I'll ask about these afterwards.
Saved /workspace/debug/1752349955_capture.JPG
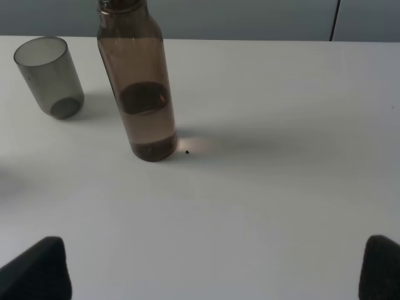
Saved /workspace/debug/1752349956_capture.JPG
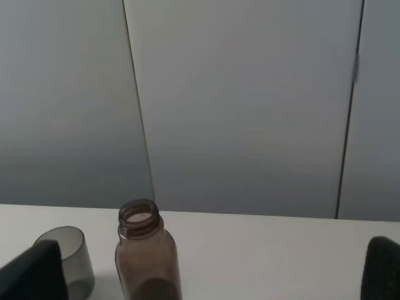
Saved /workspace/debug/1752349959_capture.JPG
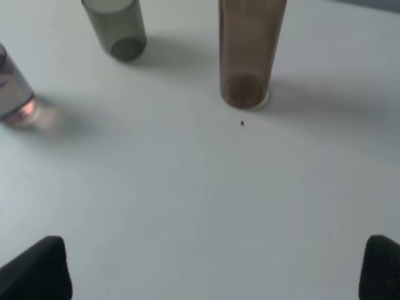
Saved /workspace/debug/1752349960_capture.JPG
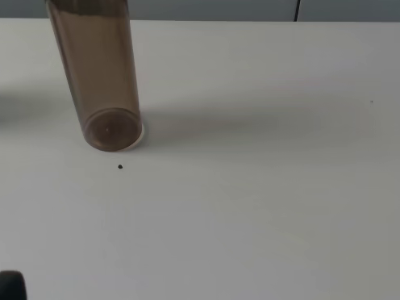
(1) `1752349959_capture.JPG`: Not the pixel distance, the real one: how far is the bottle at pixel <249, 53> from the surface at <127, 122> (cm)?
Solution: 18.0 centimeters
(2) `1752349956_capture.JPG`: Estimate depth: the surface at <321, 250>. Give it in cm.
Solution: 60.1 centimeters
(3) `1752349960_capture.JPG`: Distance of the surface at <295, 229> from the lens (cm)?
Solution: 44.4 centimeters
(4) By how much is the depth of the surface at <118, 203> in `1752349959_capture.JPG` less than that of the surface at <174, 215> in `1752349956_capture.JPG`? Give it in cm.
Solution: 24.1 centimeters
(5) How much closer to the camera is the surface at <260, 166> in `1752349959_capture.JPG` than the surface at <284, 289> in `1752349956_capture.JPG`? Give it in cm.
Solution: 8.9 centimeters
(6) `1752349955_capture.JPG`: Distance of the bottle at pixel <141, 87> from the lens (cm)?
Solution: 38.5 centimeters
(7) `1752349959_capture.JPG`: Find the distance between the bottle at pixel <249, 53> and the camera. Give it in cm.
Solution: 39.5 centimeters
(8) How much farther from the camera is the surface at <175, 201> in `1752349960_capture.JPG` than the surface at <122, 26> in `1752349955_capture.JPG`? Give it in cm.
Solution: 12.2 centimeters
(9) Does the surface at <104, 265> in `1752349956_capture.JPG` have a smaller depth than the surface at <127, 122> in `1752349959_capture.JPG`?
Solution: nope
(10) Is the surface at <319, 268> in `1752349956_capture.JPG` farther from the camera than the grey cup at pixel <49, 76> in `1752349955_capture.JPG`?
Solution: yep
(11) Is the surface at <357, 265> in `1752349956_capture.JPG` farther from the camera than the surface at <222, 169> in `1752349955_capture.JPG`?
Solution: yep
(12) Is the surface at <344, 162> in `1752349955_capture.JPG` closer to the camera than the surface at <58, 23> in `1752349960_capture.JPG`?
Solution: nope
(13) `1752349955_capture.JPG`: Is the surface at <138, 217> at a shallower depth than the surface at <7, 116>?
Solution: yep
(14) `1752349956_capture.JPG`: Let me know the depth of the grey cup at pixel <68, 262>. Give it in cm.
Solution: 50.2 centimeters
